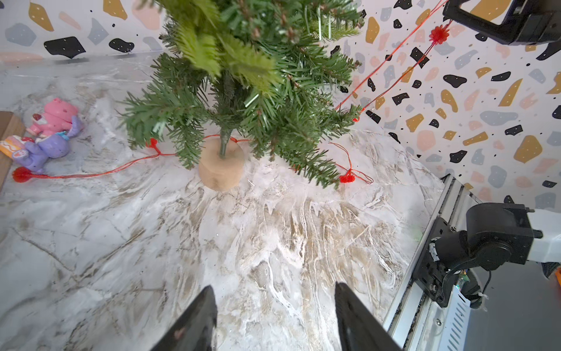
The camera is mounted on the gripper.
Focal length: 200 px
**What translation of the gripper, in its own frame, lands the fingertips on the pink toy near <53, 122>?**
Go 33.3 cm to the left, 3.1 cm up and 23.8 cm forward.

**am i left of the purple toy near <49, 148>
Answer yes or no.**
no

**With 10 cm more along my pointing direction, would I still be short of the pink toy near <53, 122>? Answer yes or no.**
yes

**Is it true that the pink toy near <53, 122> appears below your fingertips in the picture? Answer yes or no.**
No.

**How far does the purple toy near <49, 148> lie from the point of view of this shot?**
26.6 cm, roughly.

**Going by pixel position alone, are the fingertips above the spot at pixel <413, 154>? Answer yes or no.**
No.

